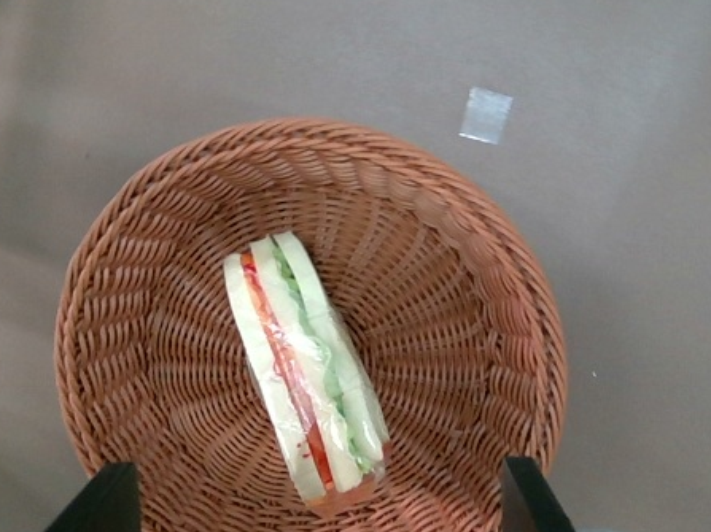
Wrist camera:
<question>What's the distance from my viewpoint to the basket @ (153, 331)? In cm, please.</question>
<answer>about 40.2 cm</answer>
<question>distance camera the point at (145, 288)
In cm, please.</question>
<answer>about 39.1 cm</answer>
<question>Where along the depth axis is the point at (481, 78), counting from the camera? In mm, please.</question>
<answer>about 365 mm</answer>
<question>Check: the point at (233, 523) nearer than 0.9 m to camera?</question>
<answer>yes</answer>
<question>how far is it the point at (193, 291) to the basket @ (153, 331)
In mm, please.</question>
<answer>about 41 mm</answer>
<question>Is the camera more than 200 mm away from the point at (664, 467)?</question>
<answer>yes</answer>
